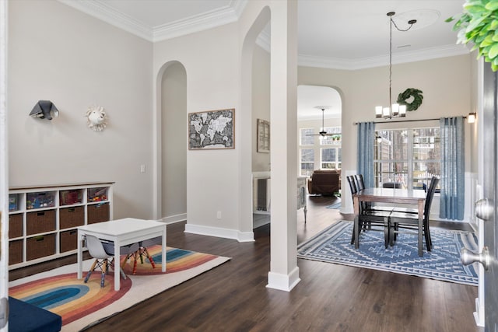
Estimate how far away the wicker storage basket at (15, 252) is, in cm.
339.3
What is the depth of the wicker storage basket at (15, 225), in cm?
338.3
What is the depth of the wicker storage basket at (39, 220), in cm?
358.6
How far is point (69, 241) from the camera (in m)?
3.859
